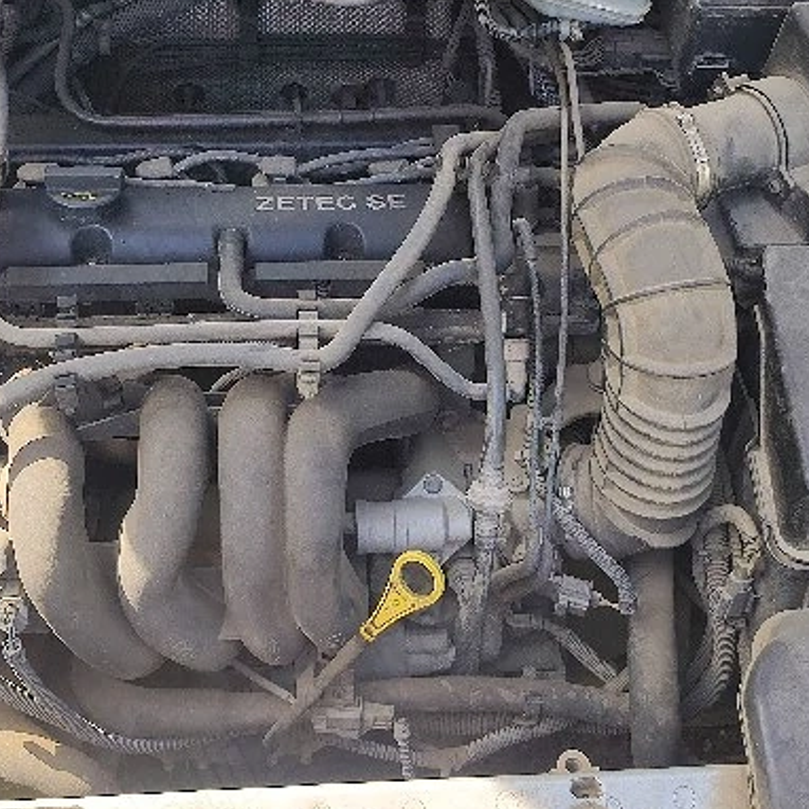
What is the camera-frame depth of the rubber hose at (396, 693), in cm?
105.1
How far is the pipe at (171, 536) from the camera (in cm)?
108.9
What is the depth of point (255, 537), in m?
1.06
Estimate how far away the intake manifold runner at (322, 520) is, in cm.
108.5
